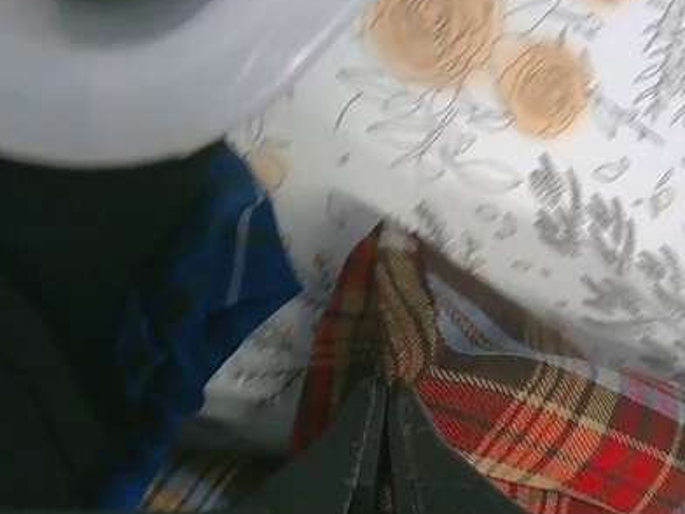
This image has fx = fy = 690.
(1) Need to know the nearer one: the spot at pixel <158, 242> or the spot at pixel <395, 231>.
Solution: The spot at pixel <158, 242>.
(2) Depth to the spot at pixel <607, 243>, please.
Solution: ~22.2 cm.
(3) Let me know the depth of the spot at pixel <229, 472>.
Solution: ~20.5 cm.
